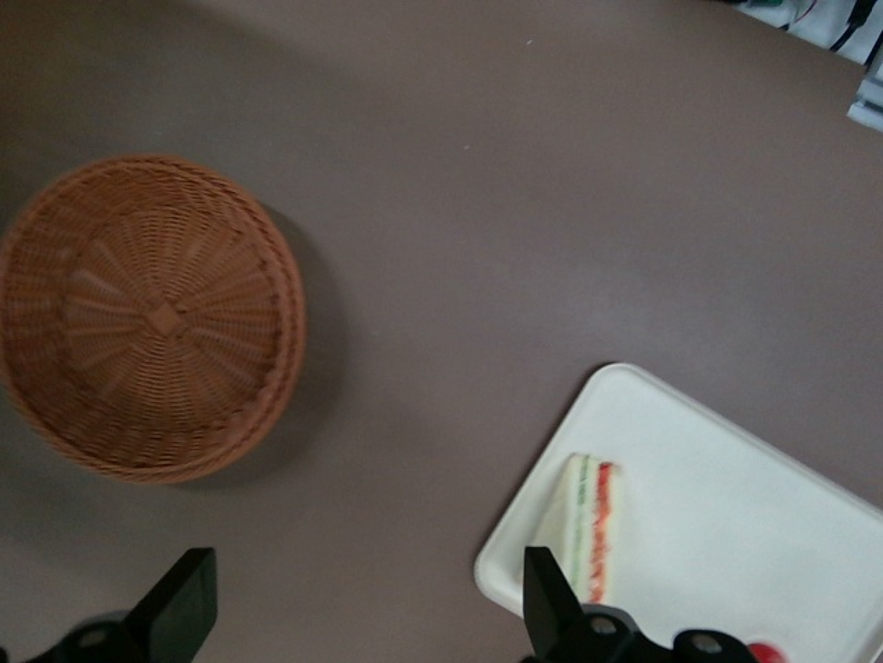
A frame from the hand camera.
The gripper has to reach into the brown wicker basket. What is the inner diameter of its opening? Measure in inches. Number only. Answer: 10.6
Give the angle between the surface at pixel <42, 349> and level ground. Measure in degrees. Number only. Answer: 51
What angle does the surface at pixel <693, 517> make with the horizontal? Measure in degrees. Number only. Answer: 0
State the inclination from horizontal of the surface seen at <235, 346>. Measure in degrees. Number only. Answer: 1
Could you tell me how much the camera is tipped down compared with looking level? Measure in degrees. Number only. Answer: 86
